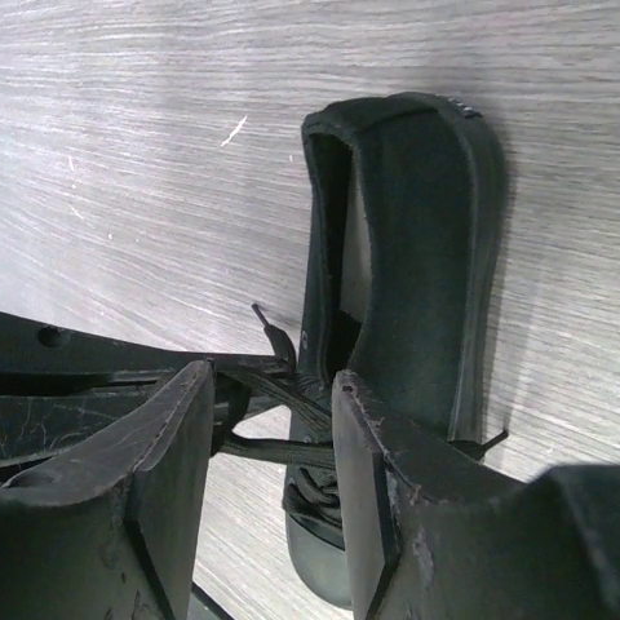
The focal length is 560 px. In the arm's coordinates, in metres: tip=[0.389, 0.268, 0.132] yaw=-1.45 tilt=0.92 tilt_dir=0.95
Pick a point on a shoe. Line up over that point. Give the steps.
Shoe: at (410, 142)
Where the gripper would land: (404, 319)
Error right in the image ~ 0.000 m
Error up in the image ~ 0.059 m
Image right, in the arm's axes = (cos(yaw), sin(yaw)) = (cos(-1.45), sin(-1.45)) = (0.121, -0.993)
Image up, in the arm's axes = (-sin(yaw), cos(yaw)) = (0.993, 0.121)
Move = error right * image right + error up * image up = 0.000 * (0.121, -0.993) + 0.059 * (0.993, 0.121) = (0.059, 0.007) m
Goal = tip + move = (0.389, 0.268) + (0.059, 0.007) = (0.448, 0.275) m
Distance to move = sqrt(0.059**2 + 0.007**2) = 0.059 m
Already lined up (within 0.02 m)? 0.059 >= 0.02, so no
